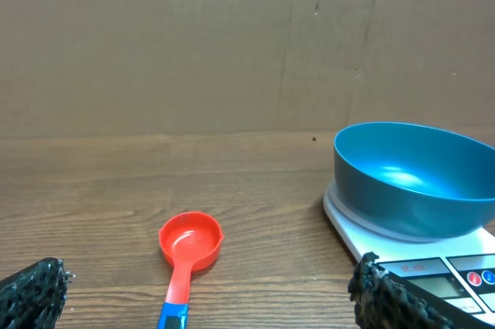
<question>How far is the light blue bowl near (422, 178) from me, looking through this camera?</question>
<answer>By my estimate, the light blue bowl is 372mm from the camera.</answer>
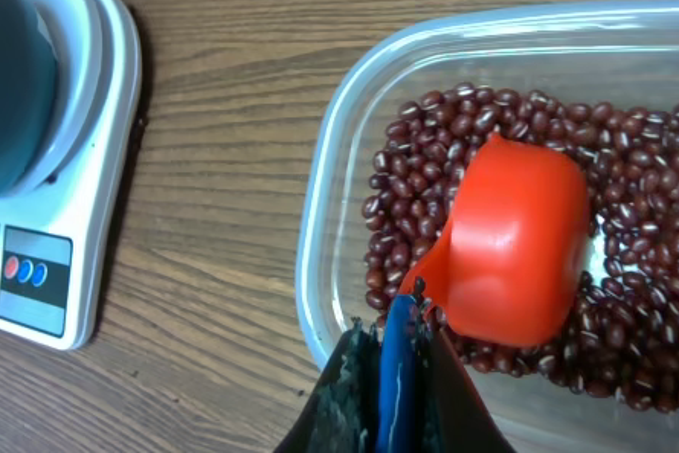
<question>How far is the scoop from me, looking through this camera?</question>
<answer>By my estimate, the scoop is 133mm from the camera.</answer>
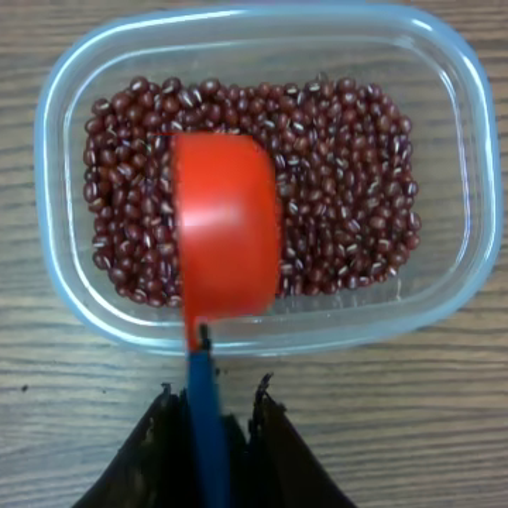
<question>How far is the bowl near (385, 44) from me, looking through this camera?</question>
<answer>By my estimate, the bowl is 166mm from the camera.</answer>
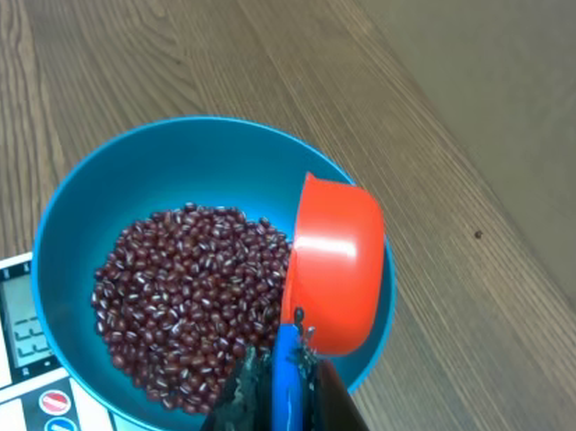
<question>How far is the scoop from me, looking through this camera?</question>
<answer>By my estimate, the scoop is 146mm from the camera.</answer>
